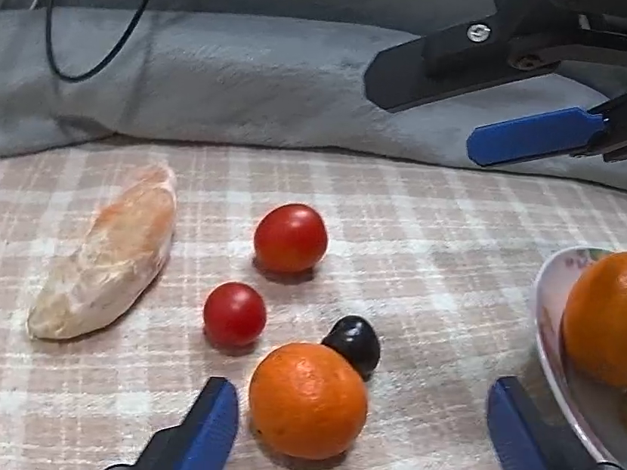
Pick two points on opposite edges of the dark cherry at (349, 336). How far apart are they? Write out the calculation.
Physical span ≈ 2.3 cm
Opposite edges: (334, 323), (378, 362)
Span in pixels = √((378 - 334)² + (362 - 323)²) = 59 px
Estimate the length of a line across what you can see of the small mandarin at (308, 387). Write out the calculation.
Physical span ≈ 4.0 cm
Opposite edges: (308, 342), (308, 461)
Span in pixels = 461 - 342 = 119 px
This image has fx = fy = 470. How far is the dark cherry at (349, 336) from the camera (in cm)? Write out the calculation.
Depth = focal length × physical span / span in pixels = 470 × 2.3 / 59 = 18.3 cm
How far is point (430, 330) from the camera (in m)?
0.22
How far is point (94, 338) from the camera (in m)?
0.16
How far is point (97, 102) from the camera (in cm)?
21.5
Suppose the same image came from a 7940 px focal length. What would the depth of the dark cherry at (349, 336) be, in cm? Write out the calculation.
Depth = focal length × physical span / span in pixels = 7940 × 2.3 / 59 = 309.5 cm
